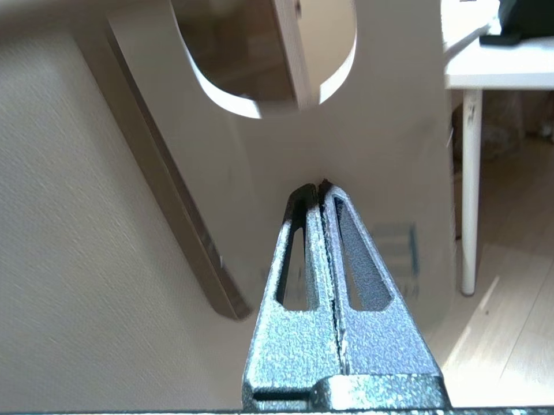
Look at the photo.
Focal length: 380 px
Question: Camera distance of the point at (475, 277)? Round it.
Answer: 1.22 m

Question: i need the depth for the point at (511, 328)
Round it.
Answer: 1.05 m

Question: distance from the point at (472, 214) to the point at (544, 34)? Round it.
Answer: 0.43 m

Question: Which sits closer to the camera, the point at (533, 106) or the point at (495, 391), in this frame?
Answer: The point at (495, 391)

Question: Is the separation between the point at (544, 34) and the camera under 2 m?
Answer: Yes

